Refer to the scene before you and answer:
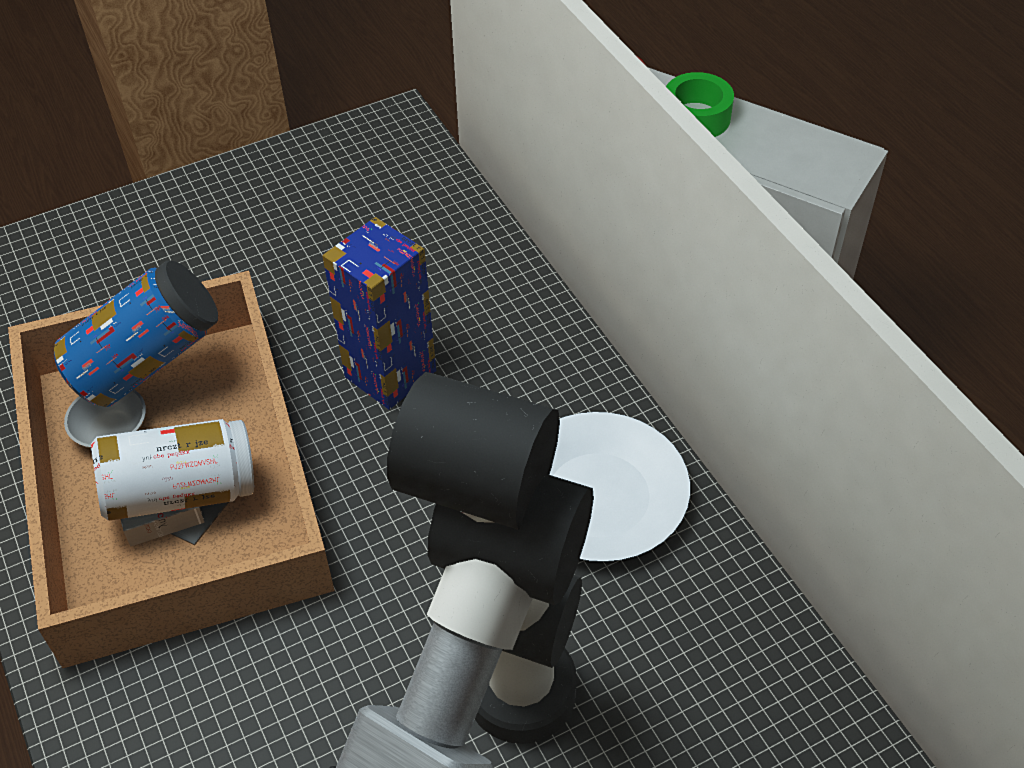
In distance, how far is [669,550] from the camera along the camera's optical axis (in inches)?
49.76

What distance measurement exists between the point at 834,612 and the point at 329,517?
0.531 metres

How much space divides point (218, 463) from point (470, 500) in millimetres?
545

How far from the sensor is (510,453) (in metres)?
0.734

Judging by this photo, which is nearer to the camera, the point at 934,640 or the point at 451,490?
the point at 451,490

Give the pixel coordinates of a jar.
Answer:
[172,468]

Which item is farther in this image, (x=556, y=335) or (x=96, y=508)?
(x=556, y=335)

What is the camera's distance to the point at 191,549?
4.167 ft

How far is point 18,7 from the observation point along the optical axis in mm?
3448

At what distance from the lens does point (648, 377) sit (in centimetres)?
154.5

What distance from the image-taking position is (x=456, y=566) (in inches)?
30.83

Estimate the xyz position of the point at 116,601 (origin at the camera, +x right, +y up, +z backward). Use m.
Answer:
(-0.356, -0.196, -1.152)

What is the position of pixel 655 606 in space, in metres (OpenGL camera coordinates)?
(0.137, -0.213, -1.225)

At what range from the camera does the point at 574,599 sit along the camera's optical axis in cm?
104.2

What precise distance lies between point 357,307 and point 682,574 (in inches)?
16.37

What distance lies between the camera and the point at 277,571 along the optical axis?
3.889 ft

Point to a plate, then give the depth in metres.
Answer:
[623,482], 1.311 metres

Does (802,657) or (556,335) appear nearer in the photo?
(802,657)

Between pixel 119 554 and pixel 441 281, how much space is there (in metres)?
0.482
